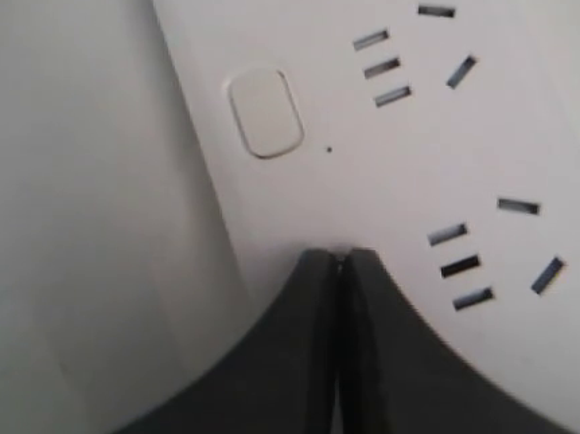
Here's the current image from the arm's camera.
<question>From the camera, how far is the switches near <267, 112> (centimetres)?</question>
<answer>13.6</answer>
<question>From where the camera stands, is pixel <178, 180> or pixel <373, 184> closer?</question>
<answer>pixel <373, 184></answer>
<question>How far is pixel <529, 7> located from the switches near <267, 112> (centimetres)?</question>
<answer>6.5</answer>
